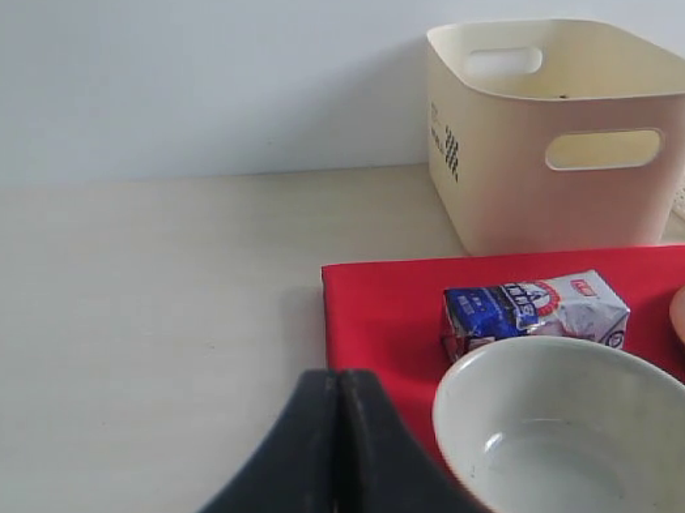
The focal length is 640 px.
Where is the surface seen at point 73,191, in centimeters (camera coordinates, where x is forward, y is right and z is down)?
(65.0, -27.1, -6.6)

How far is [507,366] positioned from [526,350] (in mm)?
12

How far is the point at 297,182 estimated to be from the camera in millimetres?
653

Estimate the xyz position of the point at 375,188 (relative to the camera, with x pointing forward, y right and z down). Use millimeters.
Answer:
(635, 33, -67)

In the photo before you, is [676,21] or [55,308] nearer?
[55,308]

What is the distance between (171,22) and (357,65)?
0.574 feet

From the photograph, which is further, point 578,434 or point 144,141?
point 144,141

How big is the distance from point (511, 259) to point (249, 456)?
24.4 cm

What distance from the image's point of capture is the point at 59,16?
56.9cm

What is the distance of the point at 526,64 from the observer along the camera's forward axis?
63.7 cm

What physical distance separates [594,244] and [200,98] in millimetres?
381

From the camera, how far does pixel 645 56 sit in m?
0.528

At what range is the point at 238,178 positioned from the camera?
2.187 ft

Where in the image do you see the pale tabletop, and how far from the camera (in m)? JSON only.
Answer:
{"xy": [118, 315], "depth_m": 0.464}

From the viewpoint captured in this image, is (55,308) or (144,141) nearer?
(55,308)

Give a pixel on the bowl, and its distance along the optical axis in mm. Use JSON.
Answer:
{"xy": [582, 450], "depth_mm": 323}

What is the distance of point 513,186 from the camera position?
45.4cm

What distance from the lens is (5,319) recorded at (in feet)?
1.524

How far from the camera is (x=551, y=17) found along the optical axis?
610mm
